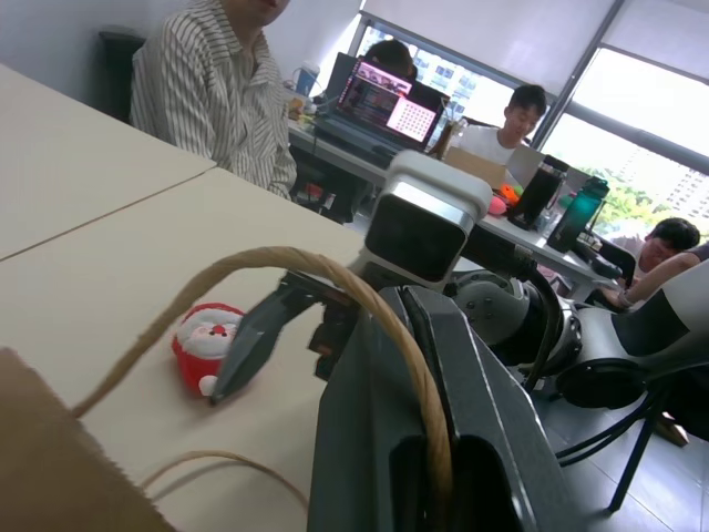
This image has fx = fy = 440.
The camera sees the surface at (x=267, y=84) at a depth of 47.2 in.
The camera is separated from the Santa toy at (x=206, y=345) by 11.9 in.
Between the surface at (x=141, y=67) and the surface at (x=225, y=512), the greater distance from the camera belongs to the surface at (x=141, y=67).
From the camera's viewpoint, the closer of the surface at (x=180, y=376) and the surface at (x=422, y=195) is the surface at (x=422, y=195).
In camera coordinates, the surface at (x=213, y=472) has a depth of 10.6 in.
